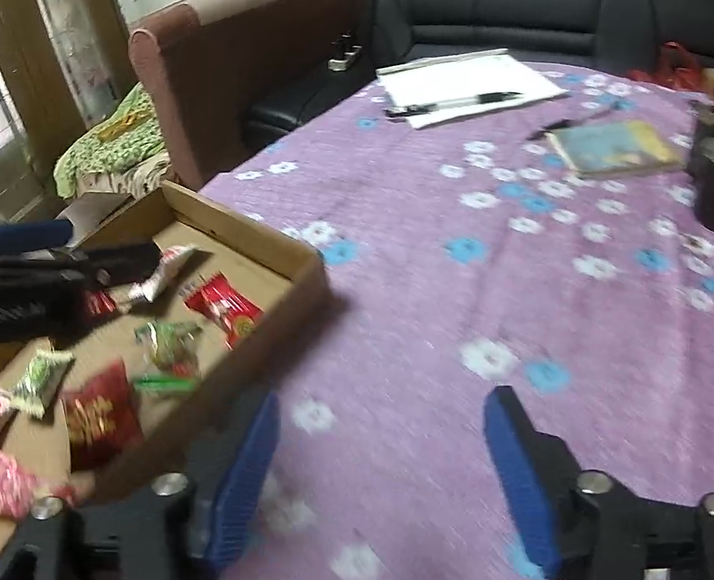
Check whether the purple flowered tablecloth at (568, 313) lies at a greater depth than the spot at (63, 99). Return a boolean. false
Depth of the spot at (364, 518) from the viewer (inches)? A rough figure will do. 7 in
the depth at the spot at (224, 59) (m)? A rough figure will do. 1.18 m
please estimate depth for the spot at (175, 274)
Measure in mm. 320 mm
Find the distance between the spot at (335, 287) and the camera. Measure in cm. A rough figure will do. 29 cm
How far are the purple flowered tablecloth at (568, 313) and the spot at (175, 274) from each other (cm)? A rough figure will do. 27 cm
